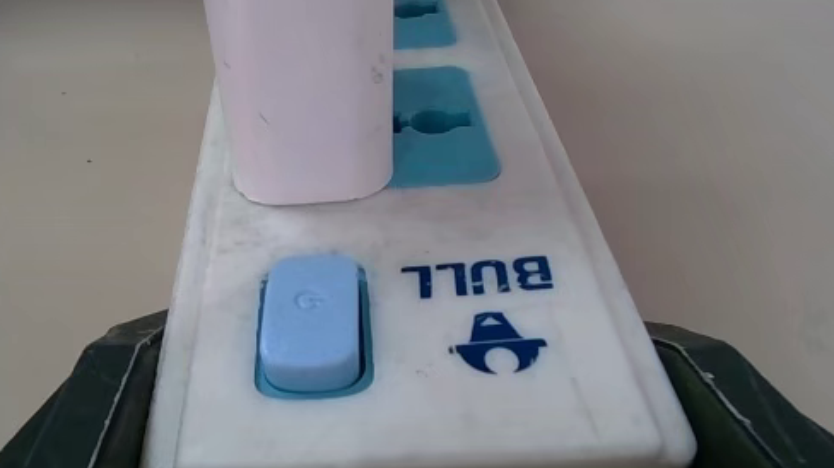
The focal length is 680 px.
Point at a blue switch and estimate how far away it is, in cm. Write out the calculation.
Location: (310, 337)
Opposite edges: (260, 323), (359, 323)
Size in pixels = 359 - 260 = 99 px
Real size ≈ 1.1 cm
Distance from the camera = focal length * real size / size in pixels = 680 * 1.1 / 99 = 7.6 cm
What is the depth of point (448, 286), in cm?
8.0
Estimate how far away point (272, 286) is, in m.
0.078
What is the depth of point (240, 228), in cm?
8.8
